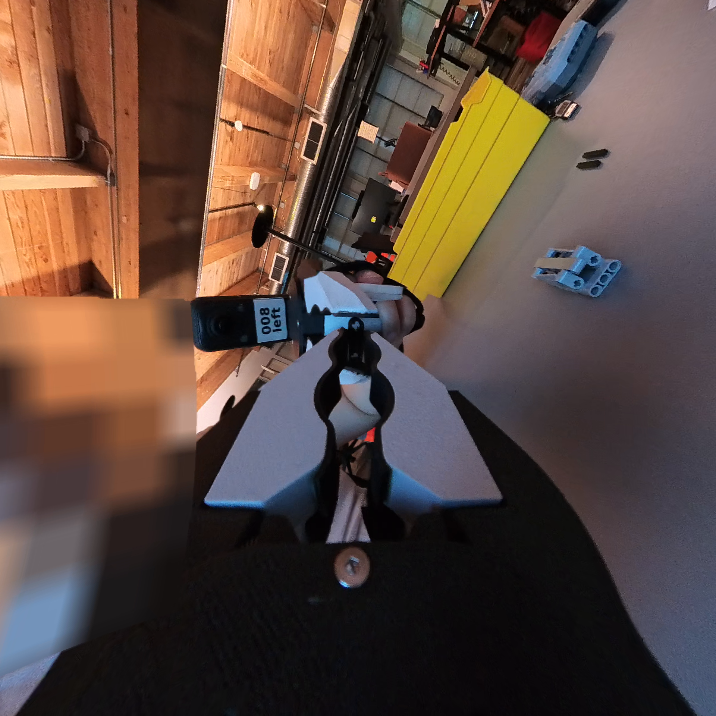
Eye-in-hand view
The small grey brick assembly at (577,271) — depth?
~0.183 metres
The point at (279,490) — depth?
~0.066 metres
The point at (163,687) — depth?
~0.039 metres
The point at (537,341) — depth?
~0.226 metres
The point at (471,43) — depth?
~4.047 metres
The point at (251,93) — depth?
~4.390 metres
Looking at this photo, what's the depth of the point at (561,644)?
~0.042 metres
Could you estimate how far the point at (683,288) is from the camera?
~0.141 metres
